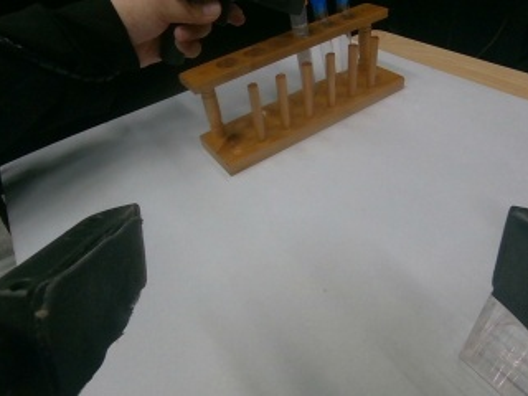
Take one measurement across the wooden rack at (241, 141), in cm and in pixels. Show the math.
Actual size ≈ 19.5 cm
Opposite edges: (210, 122), (377, 58)
Size in the image = √((377 - 210)² + (122 - 58)²) = 179 px
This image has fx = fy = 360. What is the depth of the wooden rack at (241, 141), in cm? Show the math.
Distance from the camera = focal length × actual size / size in the image = 360 × 19.5 / 179 = 39.2 cm
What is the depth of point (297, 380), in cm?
20.6
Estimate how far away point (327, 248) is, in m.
0.273
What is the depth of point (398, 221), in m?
0.283
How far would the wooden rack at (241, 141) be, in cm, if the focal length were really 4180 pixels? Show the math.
Distance from the camera = focal length × actual size / size in the image = 4180 × 19.5 / 179 = 455.4 cm
